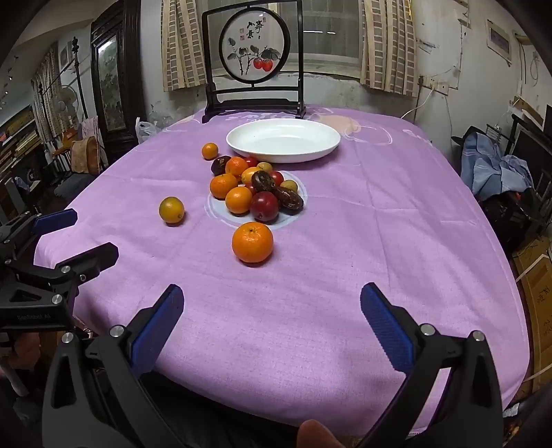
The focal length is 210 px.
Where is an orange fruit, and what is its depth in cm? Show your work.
Position in the image: (252, 240)
Edges: (232, 242), (273, 242)
Size in pixels = 273 - 232 = 41 px
True size ≈ 4.4 cm
Distance = focal length * true size / size in pixels = 210 * 4.4 / 41 = 22.5 cm
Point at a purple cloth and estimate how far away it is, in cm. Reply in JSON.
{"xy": [276, 339], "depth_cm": 16.4}
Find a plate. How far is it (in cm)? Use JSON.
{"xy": [275, 140], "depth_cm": 48.5}
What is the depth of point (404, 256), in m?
0.223
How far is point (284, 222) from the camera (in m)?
0.283
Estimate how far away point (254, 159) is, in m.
0.375
